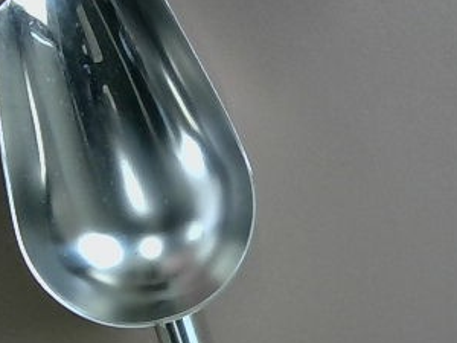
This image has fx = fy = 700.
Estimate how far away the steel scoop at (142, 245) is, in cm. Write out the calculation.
Physical size ≈ 9.1 cm
Endpoints: (30, 270), (254, 221)
Apparent size = sqrt((254 - 30)^2 + (270 - 221)^2) = 229 px
Distance = focal length * physical size / apparent size = 700 * 9.1 / 229 = 27.8 cm
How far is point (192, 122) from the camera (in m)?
0.28
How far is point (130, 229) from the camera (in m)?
0.30
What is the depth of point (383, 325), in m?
0.35
